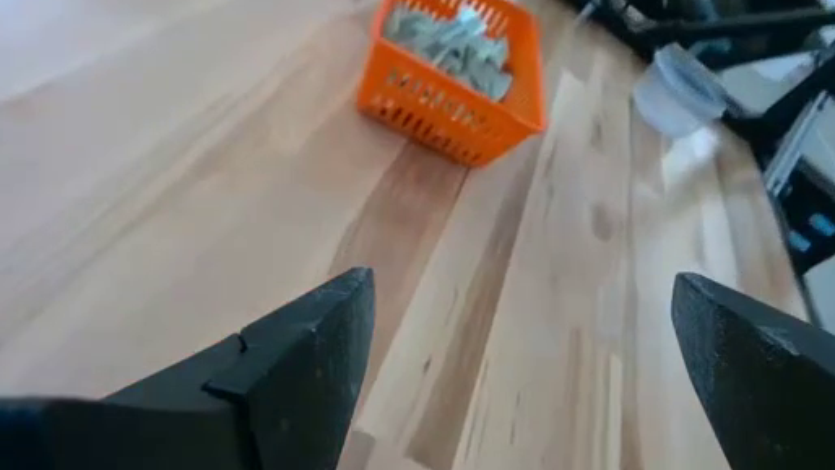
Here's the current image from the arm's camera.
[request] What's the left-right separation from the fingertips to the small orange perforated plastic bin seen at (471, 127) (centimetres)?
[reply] 1.9 centimetres to the left, more or less.
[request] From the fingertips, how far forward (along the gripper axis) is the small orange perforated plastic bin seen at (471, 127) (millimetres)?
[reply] 210 millimetres along the approach axis.
